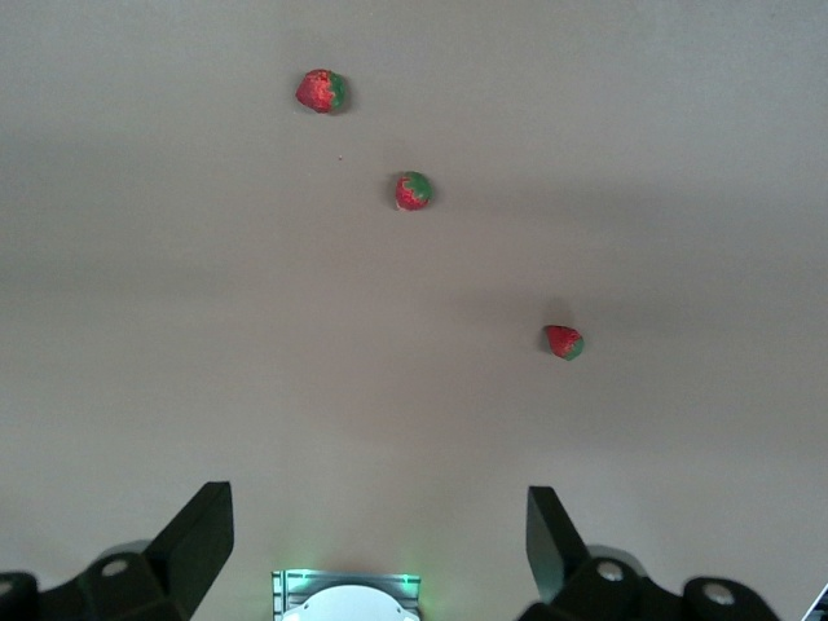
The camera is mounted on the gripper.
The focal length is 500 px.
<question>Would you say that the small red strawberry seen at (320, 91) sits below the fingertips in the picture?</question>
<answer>No.</answer>
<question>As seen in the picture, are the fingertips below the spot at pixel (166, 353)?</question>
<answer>Yes.</answer>
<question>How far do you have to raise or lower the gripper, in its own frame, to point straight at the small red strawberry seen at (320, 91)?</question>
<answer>Up: 0.204 m.</answer>
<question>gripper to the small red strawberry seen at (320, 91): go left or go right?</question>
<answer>Left.</answer>
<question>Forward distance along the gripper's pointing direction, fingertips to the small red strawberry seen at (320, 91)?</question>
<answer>0.247 m.</answer>
